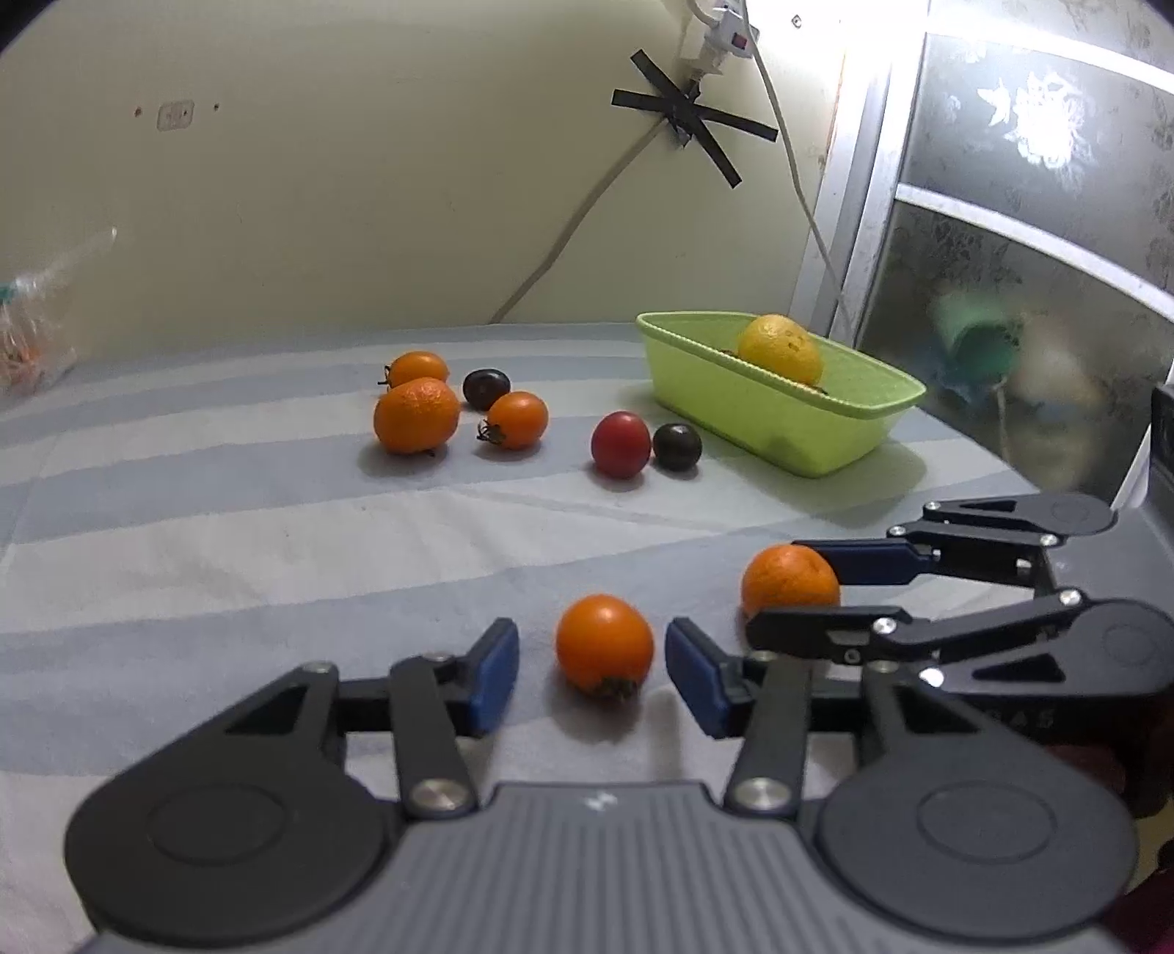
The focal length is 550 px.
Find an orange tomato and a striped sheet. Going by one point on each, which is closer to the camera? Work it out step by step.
Orange tomato: pixel (604, 644), depth ~ 14.1 cm
Striped sheet: pixel (221, 529), depth ~ 18.3 cm
Depths: 14.1 < 18.3
Closer: orange tomato
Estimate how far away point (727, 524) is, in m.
0.25
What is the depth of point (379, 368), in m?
0.35
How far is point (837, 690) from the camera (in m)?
0.09
